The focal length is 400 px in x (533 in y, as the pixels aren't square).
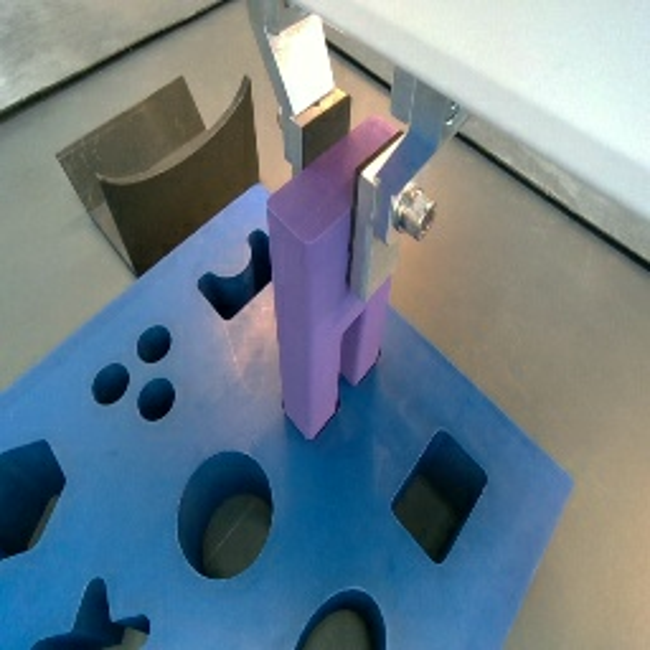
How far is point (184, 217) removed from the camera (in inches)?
11.73

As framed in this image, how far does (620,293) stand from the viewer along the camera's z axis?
0.982ft

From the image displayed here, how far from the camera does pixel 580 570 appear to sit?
0.215m

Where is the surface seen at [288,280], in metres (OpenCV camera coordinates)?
(-0.010, -0.013, 0.142)

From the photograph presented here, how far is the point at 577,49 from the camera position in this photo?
6.1 cm

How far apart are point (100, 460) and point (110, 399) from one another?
0.118 feet

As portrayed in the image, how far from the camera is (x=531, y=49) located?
0.210 feet

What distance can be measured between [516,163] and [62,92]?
17.63 inches

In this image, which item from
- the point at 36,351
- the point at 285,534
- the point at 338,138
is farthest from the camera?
the point at 36,351

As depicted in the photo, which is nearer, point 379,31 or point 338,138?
point 379,31

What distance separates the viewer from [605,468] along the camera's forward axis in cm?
24.0

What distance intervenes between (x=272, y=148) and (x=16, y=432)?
0.262 metres

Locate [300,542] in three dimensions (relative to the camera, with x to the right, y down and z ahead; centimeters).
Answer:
(-0.7, 7.0, 17.3)

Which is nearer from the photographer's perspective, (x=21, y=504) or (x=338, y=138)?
(x=338, y=138)

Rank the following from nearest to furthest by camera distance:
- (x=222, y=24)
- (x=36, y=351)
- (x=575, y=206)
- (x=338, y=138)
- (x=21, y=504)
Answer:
(x=338, y=138)
(x=21, y=504)
(x=36, y=351)
(x=575, y=206)
(x=222, y=24)

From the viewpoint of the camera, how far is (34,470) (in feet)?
0.665

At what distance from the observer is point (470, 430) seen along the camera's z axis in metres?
0.197

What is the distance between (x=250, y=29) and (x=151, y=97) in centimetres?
18.2

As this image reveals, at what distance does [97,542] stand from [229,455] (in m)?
0.062

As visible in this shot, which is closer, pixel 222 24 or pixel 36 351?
pixel 36 351

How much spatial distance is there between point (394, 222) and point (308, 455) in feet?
0.331

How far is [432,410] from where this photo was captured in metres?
0.201

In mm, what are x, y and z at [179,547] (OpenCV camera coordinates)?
(-60, 71, 171)
